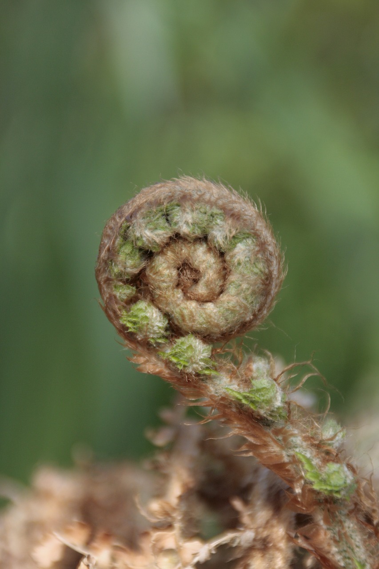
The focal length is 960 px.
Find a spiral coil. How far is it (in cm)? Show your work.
Location: (186, 269)
Edge pixels: (127, 344), (246, 199)
Apparent size = √((246 − 127)² + (344 − 199)²) = 188 px
Actual size ≈ 2.5 cm
Distance from the camera = focal length × actual size / apparent size = 960 × 2.5 / 188 = 12.8 cm
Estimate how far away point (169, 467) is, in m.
0.151
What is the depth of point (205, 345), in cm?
12.7
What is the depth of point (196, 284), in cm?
12.8
